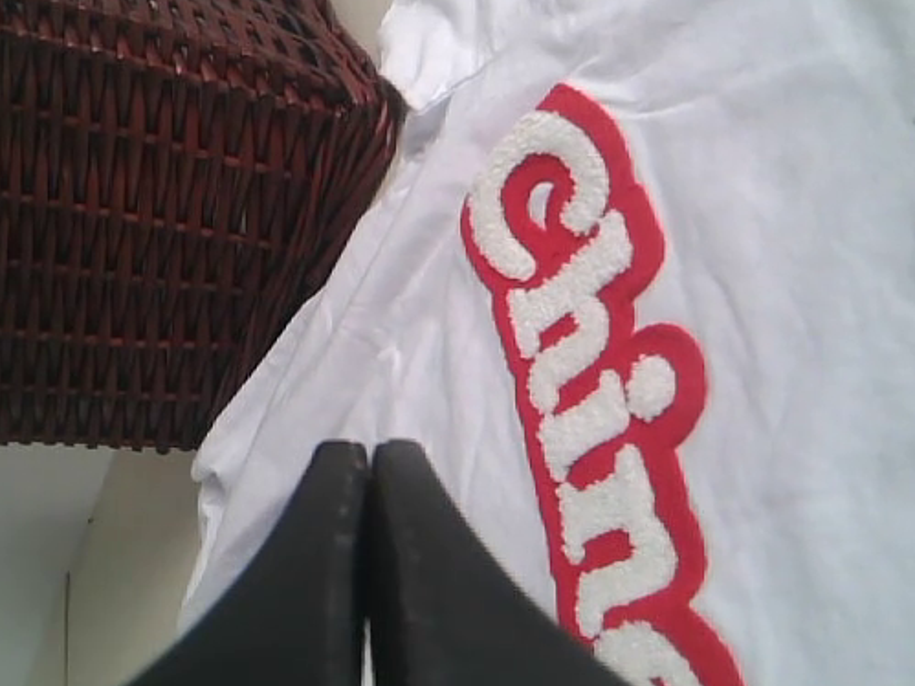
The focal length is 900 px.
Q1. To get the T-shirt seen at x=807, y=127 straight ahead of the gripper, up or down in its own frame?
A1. up

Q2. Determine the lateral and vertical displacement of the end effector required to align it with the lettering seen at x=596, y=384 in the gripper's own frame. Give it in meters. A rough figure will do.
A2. right: 0.08 m; down: 0.07 m

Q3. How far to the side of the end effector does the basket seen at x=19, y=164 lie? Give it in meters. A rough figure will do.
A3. left: 0.16 m

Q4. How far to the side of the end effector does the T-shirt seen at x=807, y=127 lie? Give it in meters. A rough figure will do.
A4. right: 0.12 m

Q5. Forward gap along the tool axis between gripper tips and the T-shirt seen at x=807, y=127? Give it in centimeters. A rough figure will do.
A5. 14 cm

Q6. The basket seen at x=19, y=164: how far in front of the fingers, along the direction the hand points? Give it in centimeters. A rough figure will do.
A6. 33 cm

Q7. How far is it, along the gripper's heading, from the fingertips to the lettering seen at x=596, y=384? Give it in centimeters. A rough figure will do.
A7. 17 cm

